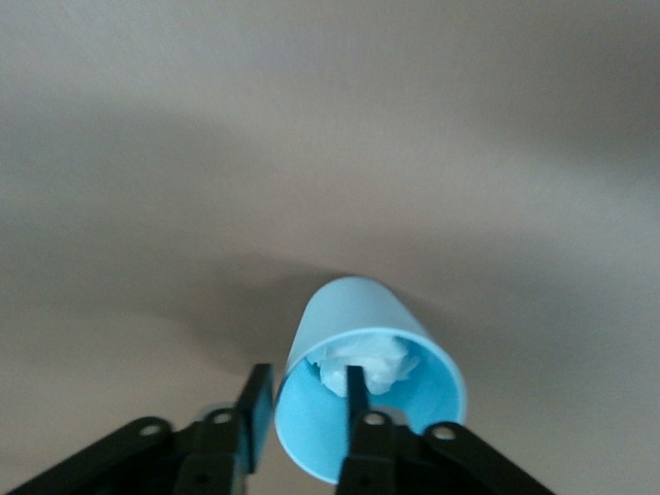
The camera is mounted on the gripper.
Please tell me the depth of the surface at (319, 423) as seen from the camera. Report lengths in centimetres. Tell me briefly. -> Somewhere near 18.6 centimeters.
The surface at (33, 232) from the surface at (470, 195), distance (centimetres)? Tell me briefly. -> Around 23.3 centimeters, point to point.
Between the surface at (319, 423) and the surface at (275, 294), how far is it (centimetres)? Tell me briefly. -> Close to 7.4 centimeters.
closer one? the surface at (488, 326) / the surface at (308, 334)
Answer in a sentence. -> That's the surface at (308, 334).
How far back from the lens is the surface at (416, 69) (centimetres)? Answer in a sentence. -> I'd estimate 19.3 centimeters.
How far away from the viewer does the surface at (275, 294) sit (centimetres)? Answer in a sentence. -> The depth is 22.6 centimeters.
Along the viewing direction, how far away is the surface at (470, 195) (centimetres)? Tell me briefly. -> Roughly 21.2 centimeters from the viewpoint.
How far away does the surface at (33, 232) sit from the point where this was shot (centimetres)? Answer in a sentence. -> That's 21.0 centimeters.
